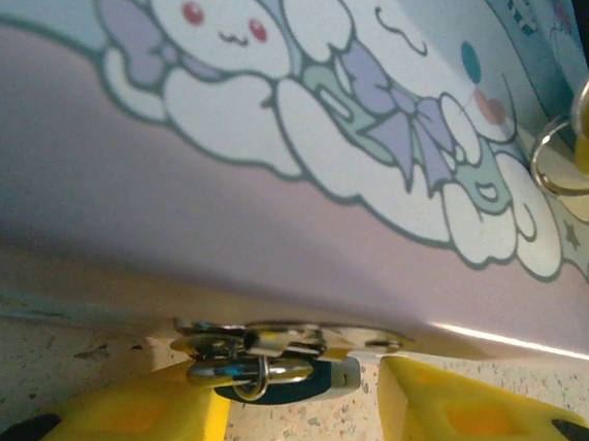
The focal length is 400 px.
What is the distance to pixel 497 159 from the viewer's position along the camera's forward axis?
0.062 m

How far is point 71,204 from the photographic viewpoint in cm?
2.7

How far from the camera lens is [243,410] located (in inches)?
4.08

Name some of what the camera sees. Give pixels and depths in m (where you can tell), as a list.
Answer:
- padlock (314, 377)
- tin (277, 219): 0.036 m

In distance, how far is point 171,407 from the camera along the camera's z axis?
2.64 inches

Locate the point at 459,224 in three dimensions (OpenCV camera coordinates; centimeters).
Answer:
(2.1, 0.0, 5.1)

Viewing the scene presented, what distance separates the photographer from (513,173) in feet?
0.209

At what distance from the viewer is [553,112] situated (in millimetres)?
84

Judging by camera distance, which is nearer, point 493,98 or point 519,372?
point 493,98

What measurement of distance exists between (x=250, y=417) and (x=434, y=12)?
0.100 m

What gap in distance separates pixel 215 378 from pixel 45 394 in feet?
0.136

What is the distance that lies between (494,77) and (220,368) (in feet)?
0.225

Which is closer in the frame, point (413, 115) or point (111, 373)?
point (413, 115)

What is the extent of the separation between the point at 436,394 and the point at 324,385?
0.022 metres

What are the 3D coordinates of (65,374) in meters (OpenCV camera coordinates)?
(-0.048, 0.032, 0.083)

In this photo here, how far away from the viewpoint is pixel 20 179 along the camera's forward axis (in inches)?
1.02

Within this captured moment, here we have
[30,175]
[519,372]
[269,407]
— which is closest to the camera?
[30,175]

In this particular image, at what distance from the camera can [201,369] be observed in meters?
0.065
